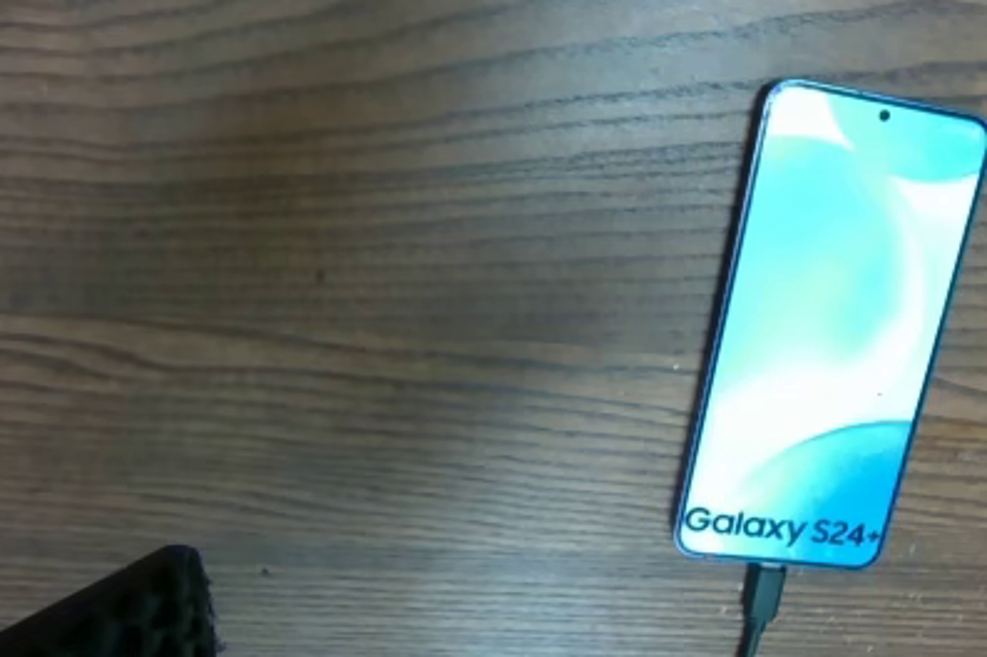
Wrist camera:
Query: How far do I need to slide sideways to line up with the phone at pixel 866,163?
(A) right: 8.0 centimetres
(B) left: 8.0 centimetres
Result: (A) right: 8.0 centimetres
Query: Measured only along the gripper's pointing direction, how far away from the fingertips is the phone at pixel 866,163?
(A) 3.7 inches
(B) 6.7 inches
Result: (B) 6.7 inches
